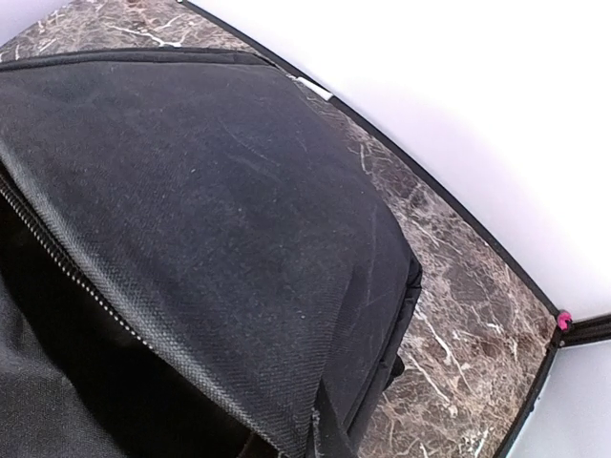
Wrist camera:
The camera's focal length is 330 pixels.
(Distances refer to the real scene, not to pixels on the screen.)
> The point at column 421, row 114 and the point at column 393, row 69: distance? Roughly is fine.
7 cm.
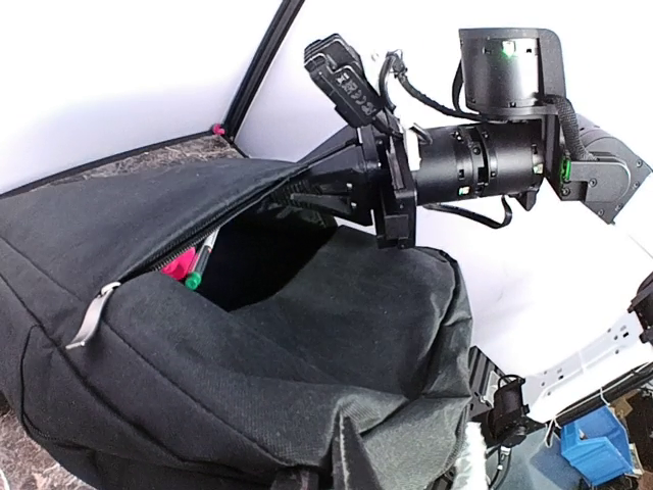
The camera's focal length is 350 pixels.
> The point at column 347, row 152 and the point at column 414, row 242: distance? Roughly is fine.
8 cm.
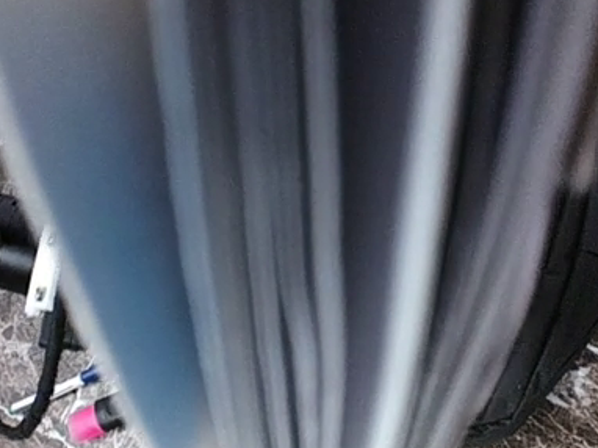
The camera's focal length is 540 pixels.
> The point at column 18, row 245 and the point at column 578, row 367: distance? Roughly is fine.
35 cm.
